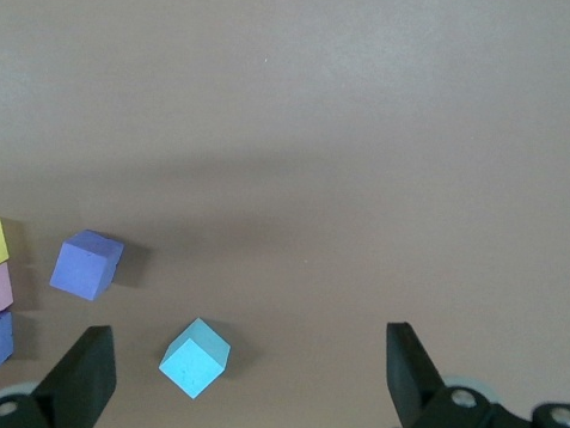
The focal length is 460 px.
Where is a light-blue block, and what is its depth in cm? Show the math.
Position in the image: (196, 356)
Endpoints: (176, 338), (215, 378)
Span in the image = √((215 − 176)² + (378 − 338)²) = 56 px
Real span ≈ 7.2 cm
Depth = focal length × real span ÷ span in the image = 460 × 7.2 ÷ 56 = 59.1 cm
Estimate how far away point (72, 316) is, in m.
0.639
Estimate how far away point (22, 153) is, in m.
0.608
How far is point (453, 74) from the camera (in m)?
0.573
